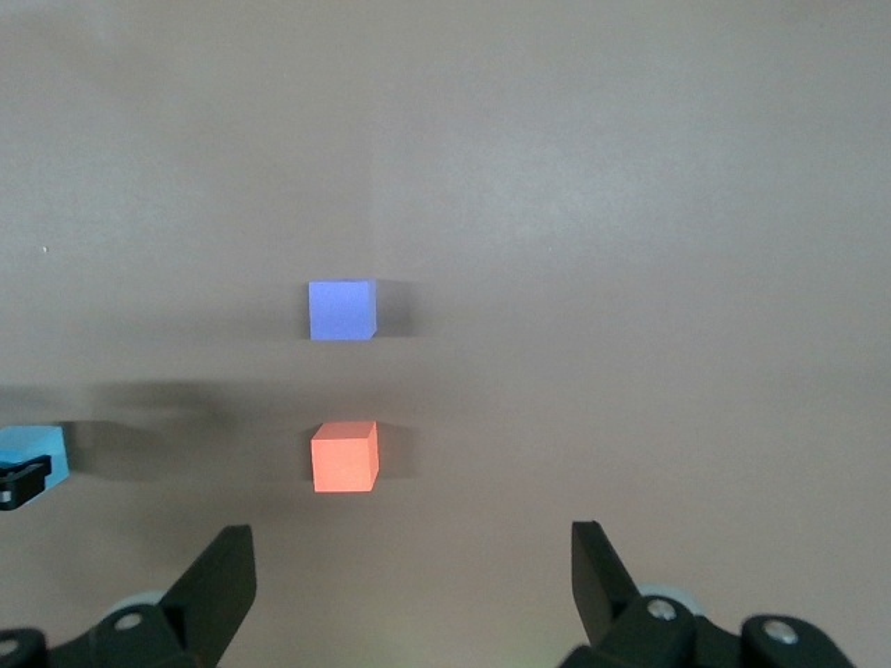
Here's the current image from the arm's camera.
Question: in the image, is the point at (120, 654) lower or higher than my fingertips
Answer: lower

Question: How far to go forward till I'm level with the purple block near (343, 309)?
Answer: 392 mm

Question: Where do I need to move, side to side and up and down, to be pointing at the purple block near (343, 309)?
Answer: 93 mm left, then 42 mm up

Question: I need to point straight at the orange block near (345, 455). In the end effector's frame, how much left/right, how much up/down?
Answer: 96 mm left, then 116 mm down

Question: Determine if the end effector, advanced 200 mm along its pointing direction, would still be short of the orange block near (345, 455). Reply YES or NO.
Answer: YES

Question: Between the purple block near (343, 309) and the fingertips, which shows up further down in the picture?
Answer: the fingertips

